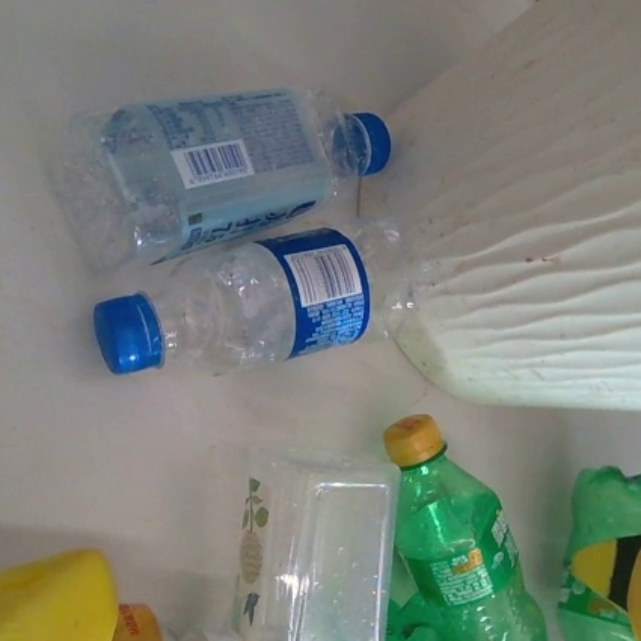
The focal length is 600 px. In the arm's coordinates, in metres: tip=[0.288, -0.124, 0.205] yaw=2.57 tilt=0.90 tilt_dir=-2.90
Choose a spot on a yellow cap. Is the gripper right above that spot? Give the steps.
Yellow cap: at (414, 439)
Spot straight below the gripper: (61, 504)
Error right in the image ≈ 0.155 m
Error up in the image ≈ 0.026 m
Image right, in the arm's axes = (cos(yaw), sin(yaw)) = (cos(2.57), sin(2.57)) = (-0.841, 0.541)
Image up, in the arm's axes = (-sin(yaw), cos(yaw)) = (-0.541, -0.841)
Move = error right * image right + error up * image up = 0.155 * (-0.841, 0.541) + 0.026 * (-0.541, -0.841) = (-0.144, 0.062) m
Goal = tip + move = (0.288, -0.124) + (-0.144, 0.062) = (0.144, -0.062) m
Length of the move = sqrt((-0.144)^2 + 0.062^2) = 0.157 m
Lined up (within 0.02 m)? 0.157 >= 0.02, so no
